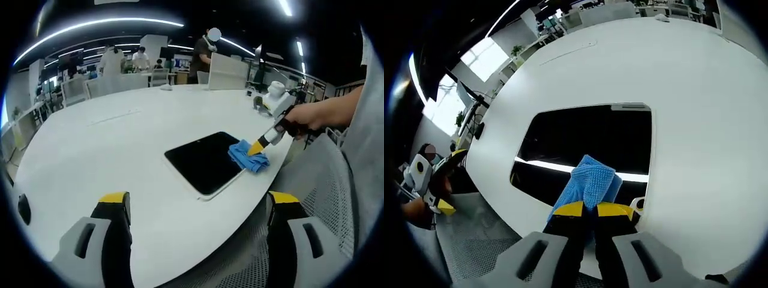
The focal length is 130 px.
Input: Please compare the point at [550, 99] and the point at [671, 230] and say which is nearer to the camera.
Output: point at [671, 230]
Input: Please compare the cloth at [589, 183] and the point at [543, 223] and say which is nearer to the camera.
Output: cloth at [589, 183]
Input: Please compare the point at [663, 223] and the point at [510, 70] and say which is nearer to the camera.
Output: point at [663, 223]
